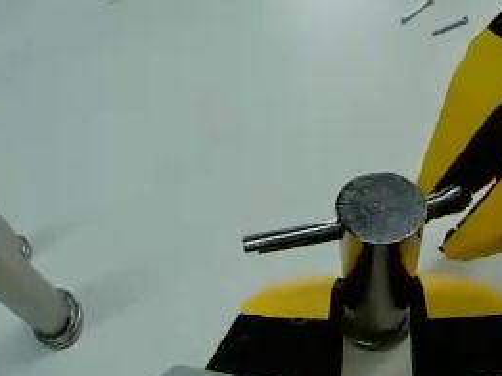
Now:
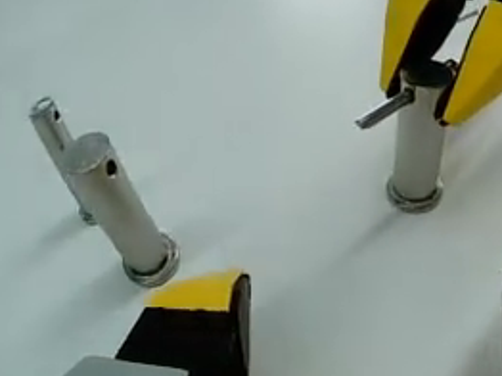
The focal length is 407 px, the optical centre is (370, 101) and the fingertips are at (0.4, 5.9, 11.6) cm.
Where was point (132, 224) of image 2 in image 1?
[22, 290]
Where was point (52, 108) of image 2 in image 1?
out of view
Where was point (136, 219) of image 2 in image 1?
[25, 285]
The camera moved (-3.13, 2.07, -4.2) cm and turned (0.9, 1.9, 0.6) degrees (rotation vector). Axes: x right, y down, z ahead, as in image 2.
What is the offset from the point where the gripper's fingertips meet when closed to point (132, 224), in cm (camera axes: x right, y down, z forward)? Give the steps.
In image 1: (22, 290)
Lens distortion: too large to triangulate
Estimated depth ≈ 12.0 cm
Right of the camera ≈ -8.3 cm
Down from the camera ≈ 4.3 cm
From the fingertips = (right, down, depth) - fingertips = (-8.3, 4.3, 12.0) - (0.4, 5.9, 11.6) = (-8.7, -1.6, 0.4) cm
Is that point where the fingertips would close? no
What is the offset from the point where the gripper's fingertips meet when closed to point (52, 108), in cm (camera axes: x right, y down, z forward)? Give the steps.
In image 1: out of view, so can't triangulate
Estimated depth ≈ 12.6 cm
Right of the camera ≈ -12.7 cm
Down from the camera ≈ 0.3 cm
From the fingertips = (right, down, depth) - fingertips = (-12.7, 0.3, 12.6) - (0.4, 5.9, 11.6) = (-13.1, -5.6, 1.0) cm
Is that point where the fingertips would close? no
